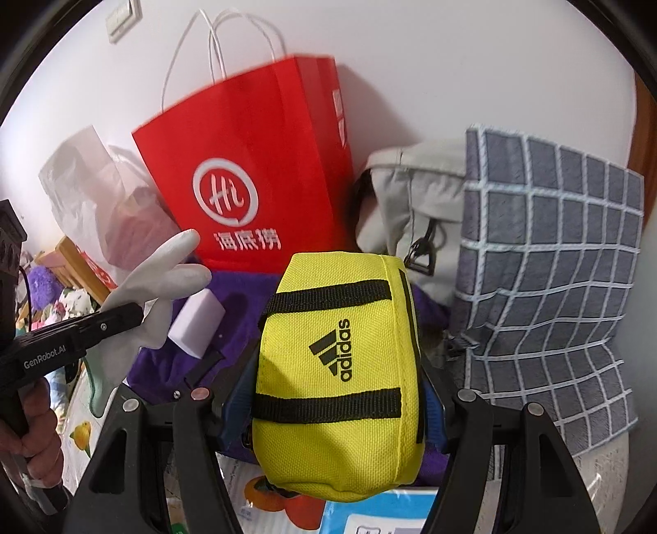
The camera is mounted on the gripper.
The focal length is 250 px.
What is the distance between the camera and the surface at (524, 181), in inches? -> 5.3
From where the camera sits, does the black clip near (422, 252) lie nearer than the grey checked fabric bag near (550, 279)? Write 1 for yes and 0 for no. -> 0
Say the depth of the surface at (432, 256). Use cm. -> 24.1
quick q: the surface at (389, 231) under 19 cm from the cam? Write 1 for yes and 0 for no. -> 0
